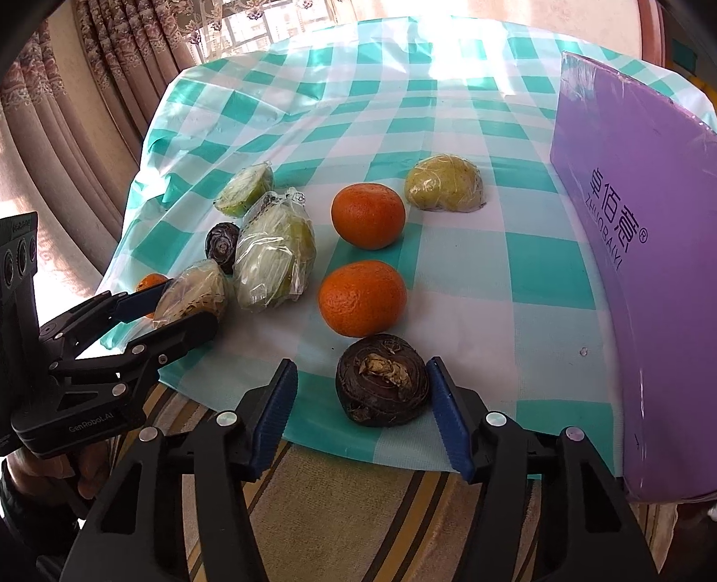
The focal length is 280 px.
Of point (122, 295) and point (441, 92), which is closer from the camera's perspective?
point (122, 295)

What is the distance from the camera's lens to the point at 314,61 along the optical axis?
46.5cm

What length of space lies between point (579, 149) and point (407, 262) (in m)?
0.158

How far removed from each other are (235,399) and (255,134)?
0.451m

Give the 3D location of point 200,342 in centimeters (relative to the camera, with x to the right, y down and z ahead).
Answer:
(-8.7, 2.8, 13.4)

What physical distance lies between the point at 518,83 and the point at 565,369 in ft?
1.710

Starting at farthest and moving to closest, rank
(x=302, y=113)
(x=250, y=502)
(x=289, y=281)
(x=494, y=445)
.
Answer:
(x=302, y=113) → (x=289, y=281) → (x=250, y=502) → (x=494, y=445)

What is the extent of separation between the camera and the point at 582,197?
142mm

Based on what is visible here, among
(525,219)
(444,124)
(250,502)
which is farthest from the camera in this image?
(444,124)

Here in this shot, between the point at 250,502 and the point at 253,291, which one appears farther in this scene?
the point at 253,291

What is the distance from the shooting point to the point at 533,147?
0.228m

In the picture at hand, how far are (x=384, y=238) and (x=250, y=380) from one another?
10.9cm

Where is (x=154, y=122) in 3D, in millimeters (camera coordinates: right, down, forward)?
(-346, -288, 314)

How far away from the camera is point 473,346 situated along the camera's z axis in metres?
0.126

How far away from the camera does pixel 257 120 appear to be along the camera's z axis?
0.419 meters

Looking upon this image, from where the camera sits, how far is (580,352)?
4.24 inches

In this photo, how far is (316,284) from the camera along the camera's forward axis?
0.171m

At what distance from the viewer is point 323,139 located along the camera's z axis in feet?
1.033

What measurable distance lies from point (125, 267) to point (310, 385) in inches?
9.44

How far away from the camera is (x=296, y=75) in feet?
1.527

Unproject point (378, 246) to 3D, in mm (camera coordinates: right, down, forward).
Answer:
(12, -27, 165)

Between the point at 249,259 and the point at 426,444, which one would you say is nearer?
the point at 426,444

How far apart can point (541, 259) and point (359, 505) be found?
6.45 inches
